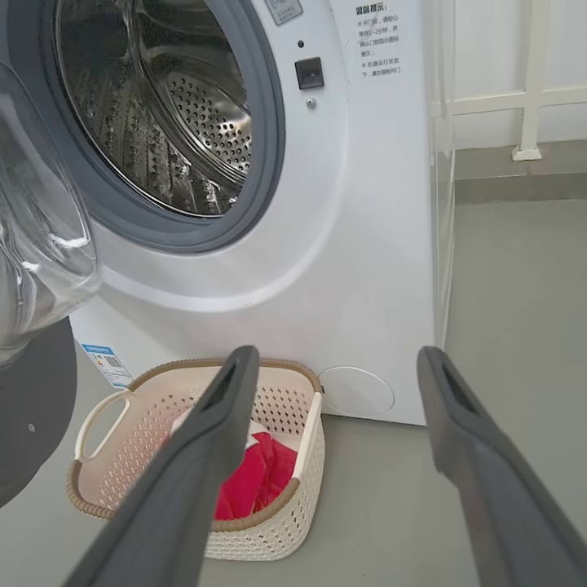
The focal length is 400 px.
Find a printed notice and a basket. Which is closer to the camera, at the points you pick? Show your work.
Printed notice: at (370, 27), depth ≈ 29.5 cm
Basket: at (262, 536), depth ≈ 43.5 cm
Comparison: 29.5 < 43.5
Closer to the camera: printed notice
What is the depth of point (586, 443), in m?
0.547
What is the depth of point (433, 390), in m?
0.095
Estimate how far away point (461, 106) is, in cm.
117.6
